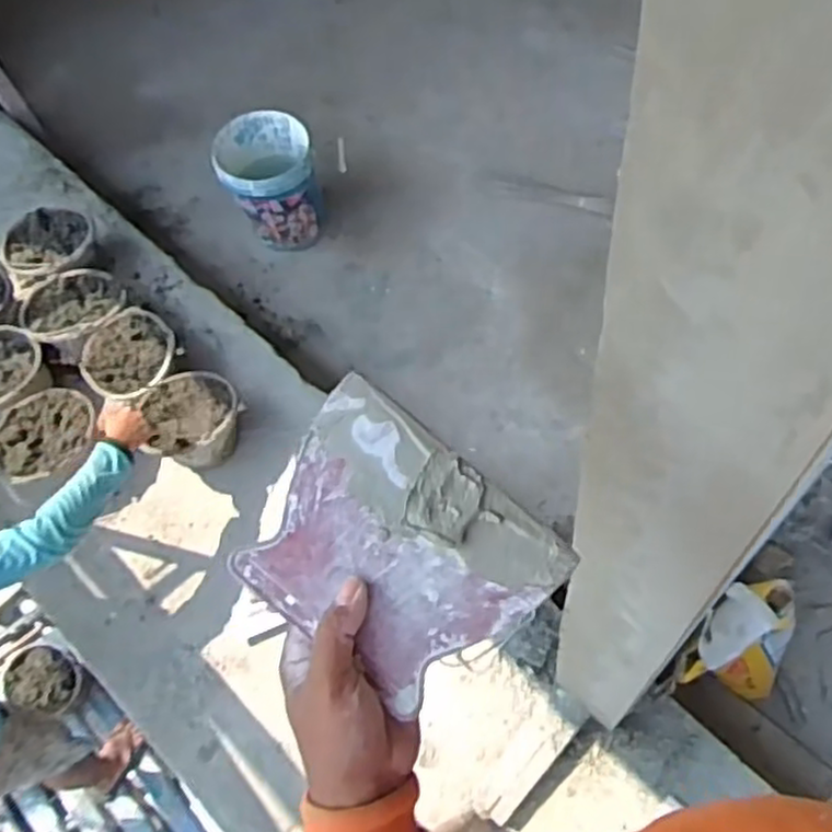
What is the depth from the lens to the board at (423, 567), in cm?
45.4
